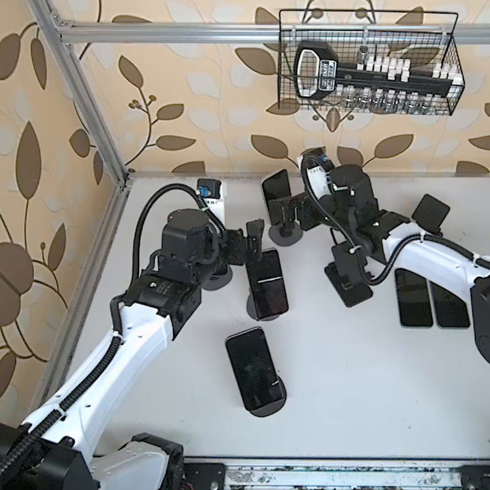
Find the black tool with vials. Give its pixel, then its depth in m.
(377, 81), 0.856 m
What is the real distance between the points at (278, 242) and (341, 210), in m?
0.371
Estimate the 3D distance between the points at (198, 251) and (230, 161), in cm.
65.8
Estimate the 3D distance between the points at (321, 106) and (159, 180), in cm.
49.1
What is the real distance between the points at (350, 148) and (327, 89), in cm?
33.5
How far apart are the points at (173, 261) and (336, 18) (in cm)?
62.9
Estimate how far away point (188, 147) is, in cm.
119.9
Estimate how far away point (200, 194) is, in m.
0.672
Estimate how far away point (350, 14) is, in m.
0.921
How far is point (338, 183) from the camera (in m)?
0.723
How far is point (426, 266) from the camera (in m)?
0.632
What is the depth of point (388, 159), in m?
1.238
